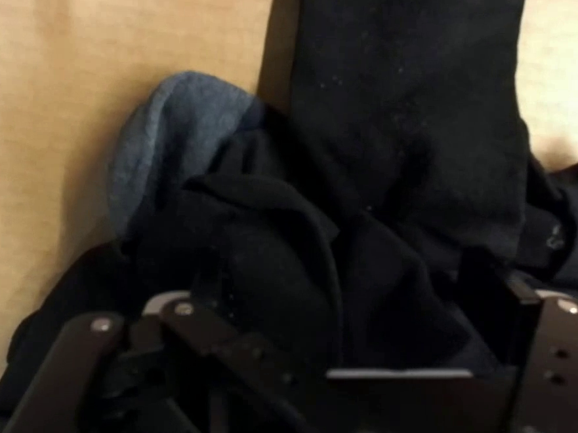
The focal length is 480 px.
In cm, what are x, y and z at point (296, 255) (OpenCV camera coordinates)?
(0.2, 1.3, 15.4)

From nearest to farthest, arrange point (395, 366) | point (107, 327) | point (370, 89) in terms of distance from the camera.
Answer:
point (107, 327), point (395, 366), point (370, 89)

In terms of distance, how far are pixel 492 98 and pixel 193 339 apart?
0.460 feet

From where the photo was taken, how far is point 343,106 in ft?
0.584

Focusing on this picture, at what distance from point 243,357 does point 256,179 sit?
7.8 cm

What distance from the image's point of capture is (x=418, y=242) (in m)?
0.174

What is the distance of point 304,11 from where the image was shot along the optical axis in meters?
0.177

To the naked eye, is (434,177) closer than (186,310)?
No

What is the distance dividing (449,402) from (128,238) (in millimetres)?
130

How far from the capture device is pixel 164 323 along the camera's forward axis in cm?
11.2

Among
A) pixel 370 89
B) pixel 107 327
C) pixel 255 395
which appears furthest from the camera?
pixel 370 89

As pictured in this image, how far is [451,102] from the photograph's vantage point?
179mm

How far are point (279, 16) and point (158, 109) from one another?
2.31 inches

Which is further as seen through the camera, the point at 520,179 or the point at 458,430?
the point at 520,179

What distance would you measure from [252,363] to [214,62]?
0.133 metres

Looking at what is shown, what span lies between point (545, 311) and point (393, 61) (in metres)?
0.101

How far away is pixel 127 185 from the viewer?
0.172 m

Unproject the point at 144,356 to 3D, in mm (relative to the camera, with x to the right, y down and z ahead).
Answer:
(-33, 33, 109)

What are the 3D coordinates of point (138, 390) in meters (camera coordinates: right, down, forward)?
(-0.036, 0.041, 0.111)

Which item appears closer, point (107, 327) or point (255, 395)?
point (255, 395)

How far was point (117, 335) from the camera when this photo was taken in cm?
10.3

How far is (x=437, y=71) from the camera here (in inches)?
7.05

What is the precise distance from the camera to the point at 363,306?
0.541 feet
